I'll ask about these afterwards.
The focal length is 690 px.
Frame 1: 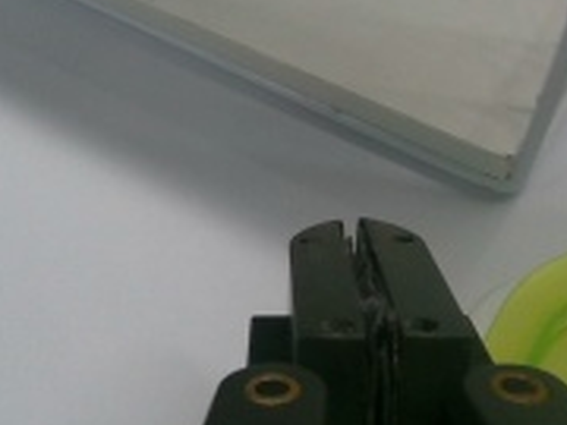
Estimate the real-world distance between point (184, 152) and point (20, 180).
about 48 mm

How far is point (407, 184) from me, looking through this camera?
about 187 mm

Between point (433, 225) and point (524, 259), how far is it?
about 25 mm

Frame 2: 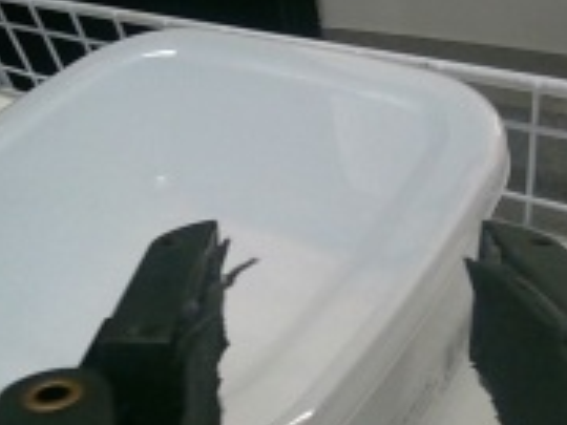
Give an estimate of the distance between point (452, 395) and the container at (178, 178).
about 85 mm

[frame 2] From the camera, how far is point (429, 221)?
about 125 mm

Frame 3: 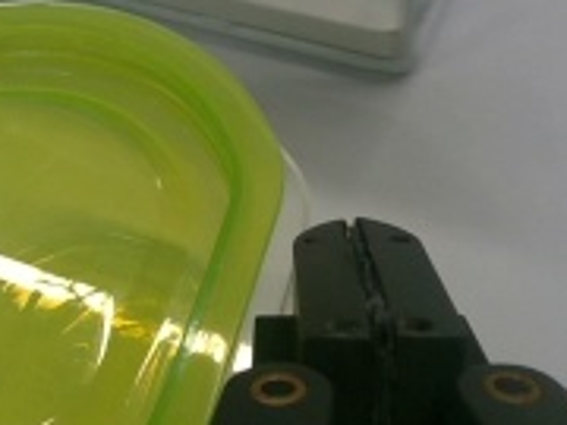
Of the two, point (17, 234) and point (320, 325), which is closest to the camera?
point (320, 325)

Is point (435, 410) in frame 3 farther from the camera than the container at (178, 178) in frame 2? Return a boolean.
false

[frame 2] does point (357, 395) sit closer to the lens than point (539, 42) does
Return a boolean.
true

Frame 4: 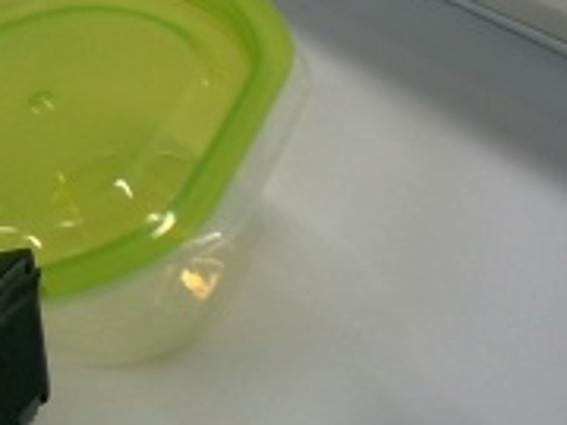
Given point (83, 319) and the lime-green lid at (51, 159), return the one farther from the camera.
point (83, 319)

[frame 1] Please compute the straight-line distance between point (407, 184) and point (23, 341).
about 109 mm

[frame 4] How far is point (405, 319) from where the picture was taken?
about 172 mm

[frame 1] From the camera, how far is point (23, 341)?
about 174 mm

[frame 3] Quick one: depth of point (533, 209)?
about 166 mm

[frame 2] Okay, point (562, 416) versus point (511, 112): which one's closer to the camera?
point (562, 416)

